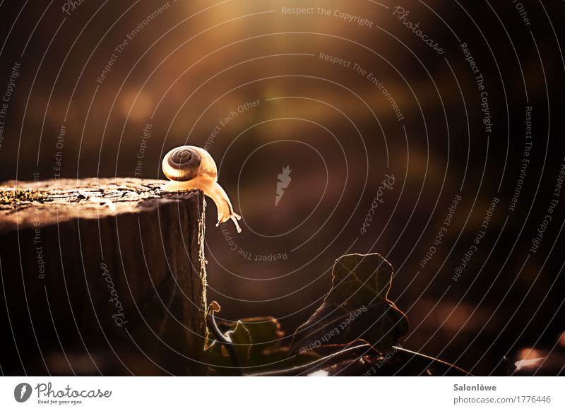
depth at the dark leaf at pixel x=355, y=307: 0.239 meters
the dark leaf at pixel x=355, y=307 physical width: 0.043 meters
